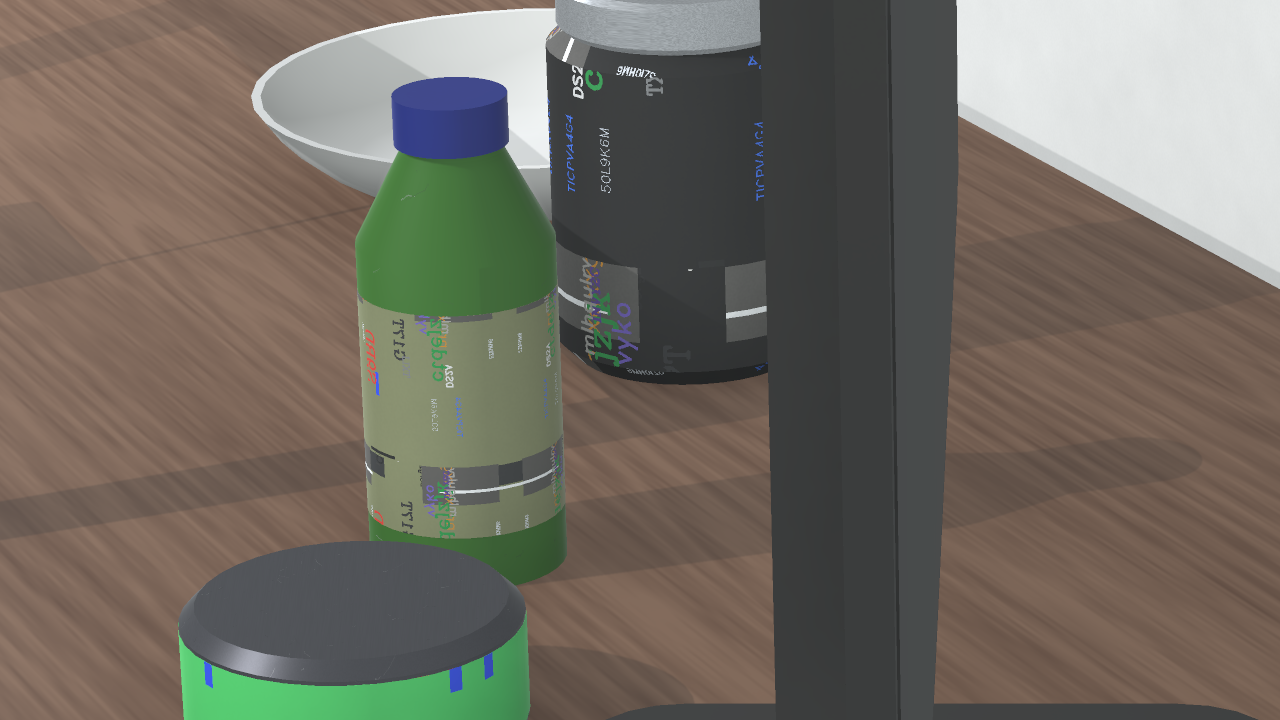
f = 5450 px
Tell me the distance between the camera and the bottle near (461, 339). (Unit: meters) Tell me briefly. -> 1.40m.
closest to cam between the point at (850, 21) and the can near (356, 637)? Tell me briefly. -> It looks like the point at (850, 21) is nearer.
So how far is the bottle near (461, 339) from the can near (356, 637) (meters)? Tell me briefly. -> I'd say 0.12m.
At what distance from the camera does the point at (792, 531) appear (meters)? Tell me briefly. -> 1.16m, roughly.
